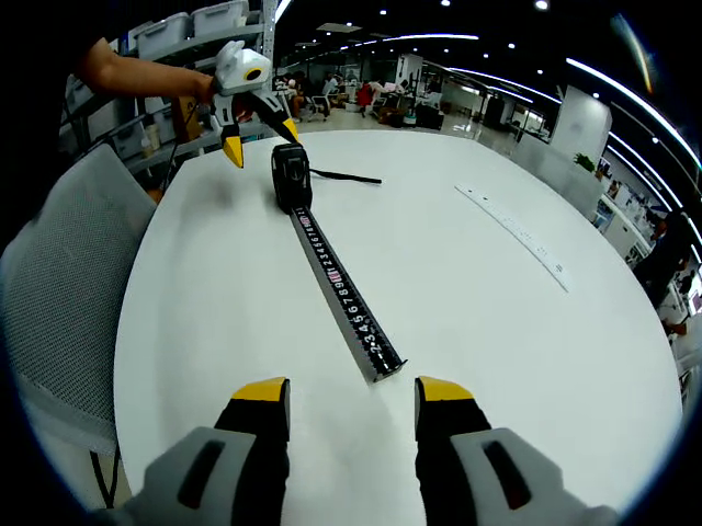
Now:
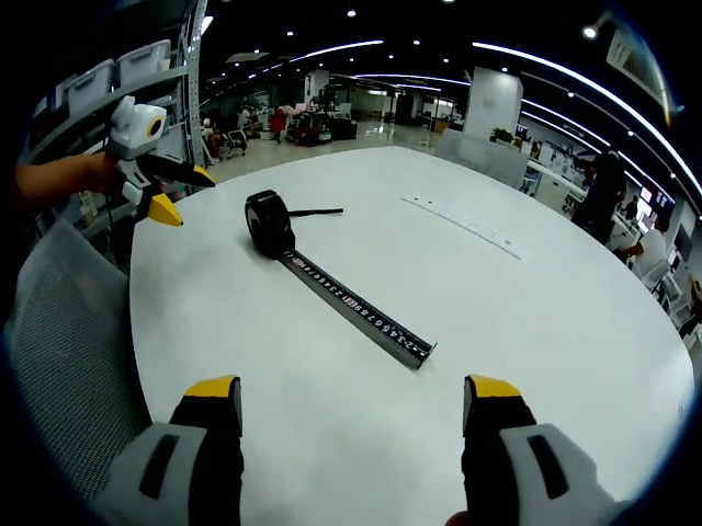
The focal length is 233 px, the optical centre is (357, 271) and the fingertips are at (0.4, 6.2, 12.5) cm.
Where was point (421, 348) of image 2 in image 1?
[387, 359]
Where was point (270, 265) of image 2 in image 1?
[279, 218]
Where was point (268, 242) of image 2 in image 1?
[282, 194]
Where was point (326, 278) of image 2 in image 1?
[323, 244]
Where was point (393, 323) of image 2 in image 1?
[369, 316]
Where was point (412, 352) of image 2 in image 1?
[375, 359]
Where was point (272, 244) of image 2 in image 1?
[287, 197]
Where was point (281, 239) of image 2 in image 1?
[299, 194]
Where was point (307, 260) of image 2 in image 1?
[314, 220]
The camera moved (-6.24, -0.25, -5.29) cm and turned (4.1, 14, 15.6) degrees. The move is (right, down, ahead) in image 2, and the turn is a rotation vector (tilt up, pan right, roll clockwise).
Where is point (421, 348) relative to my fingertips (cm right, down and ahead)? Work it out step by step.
In image 1: (387, 359)
Lens distortion: small
Corrected for the turn = (387, 359) rotated by (-4.1, -14, -15.6) degrees = (356, 373)
Shift in x = 356 - 421 = -65 px
Pixels from centre = 356 - 357 = -1 px
Depth = (focal length * move right - pixels from centre * move ahead) / shift = (233 * (-6.24) - (-1) * (-5.29)) / (-65) = (-1453.92 - 5.29) / (-65) = -1459.21 / (-65) = 22.4 cm
Right of the camera: about 6.6 cm
Down from the camera: about 8.0 cm
From the fingertips = (right, down, depth) - fingertips = (6.6, 8.0, 22.4) - (0.4, 6.2, 12.5) = (6.2, 1.8, 9.9) cm
Between the fingers? no
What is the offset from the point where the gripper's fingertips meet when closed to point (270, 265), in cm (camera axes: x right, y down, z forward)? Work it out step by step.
In image 1: (279, 218)
Lens distortion: small
Corrected for the turn = (279, 218) rotated by (-4.1, -14, -15.6) degrees = (199, 263)
Shift in x = 199 - 270 = -71 px
Pixels from centre = 199 - 357 = -158 px
Depth = (focal length * move right - pixels from centre * move ahead) / shift = (233 * (-6.24) - (-158) * (-5.29)) / (-71) = (-1453.92 - 835.82) / (-71) = -2289.74 / (-71) = 32.2 cm
Right of the camera: about -12.7 cm
Down from the camera: about -0.8 cm
From the fingertips = (right, down, depth) - fingertips = (-12.7, -0.8, 32.2) - (0.4, 6.2, 12.5) = (-13.1, -7.0, 19.7) cm
Between the fingers? no
